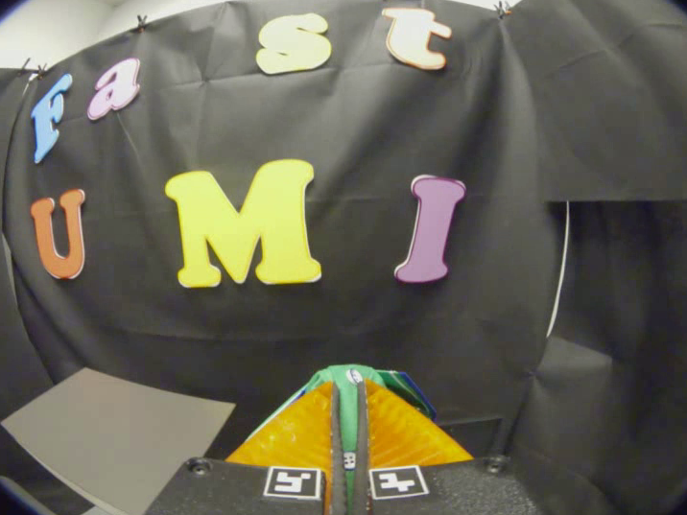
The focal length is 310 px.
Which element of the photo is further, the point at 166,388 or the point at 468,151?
the point at 166,388

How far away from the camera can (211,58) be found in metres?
0.569

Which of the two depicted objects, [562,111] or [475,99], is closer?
[562,111]

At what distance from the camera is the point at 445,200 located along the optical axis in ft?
2.218

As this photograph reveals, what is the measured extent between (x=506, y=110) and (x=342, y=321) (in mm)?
740

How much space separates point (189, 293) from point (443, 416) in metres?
0.843

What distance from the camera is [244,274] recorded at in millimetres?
678

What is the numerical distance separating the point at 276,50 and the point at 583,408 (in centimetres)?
124.7

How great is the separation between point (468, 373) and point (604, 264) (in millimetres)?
504

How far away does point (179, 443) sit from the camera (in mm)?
296

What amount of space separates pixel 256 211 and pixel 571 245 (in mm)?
747

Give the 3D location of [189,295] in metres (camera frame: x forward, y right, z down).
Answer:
(0.688, -0.379, 0.107)

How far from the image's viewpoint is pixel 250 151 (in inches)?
24.60

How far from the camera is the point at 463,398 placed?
0.776 meters

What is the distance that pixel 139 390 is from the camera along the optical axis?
1.333 ft

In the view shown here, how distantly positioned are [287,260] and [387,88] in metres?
0.513

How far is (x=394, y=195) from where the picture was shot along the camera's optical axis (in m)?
0.667

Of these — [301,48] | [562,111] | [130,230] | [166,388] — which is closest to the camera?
[562,111]

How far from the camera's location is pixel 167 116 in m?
0.590

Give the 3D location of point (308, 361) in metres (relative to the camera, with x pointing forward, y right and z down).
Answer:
(0.754, -0.092, 0.306)

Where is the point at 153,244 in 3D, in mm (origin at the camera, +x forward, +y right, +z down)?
(652, -467, -39)

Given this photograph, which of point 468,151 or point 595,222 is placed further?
point 468,151

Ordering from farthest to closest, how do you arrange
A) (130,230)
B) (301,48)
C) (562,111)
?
1. (130,230)
2. (301,48)
3. (562,111)
